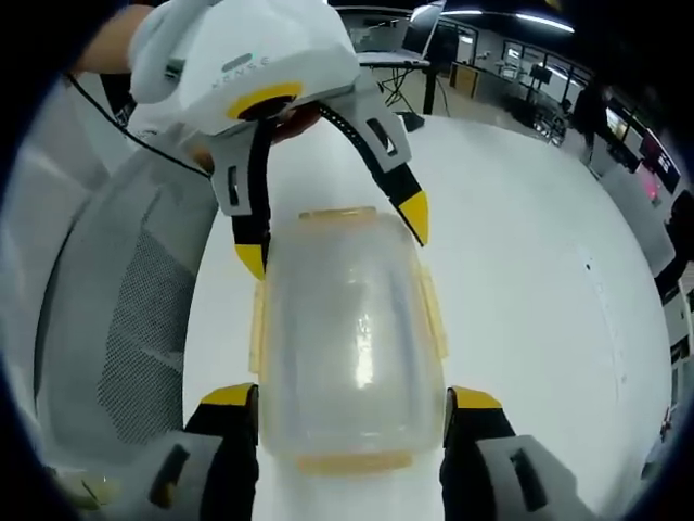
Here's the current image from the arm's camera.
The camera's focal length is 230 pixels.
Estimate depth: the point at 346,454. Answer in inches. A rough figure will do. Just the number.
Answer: 5
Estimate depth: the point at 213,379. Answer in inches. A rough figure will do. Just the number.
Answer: 7
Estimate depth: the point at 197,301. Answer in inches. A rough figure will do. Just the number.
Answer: 9
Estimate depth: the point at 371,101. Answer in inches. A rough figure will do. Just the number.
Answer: 4
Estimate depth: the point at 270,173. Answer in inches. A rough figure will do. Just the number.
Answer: 13
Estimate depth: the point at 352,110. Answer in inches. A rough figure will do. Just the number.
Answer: 4
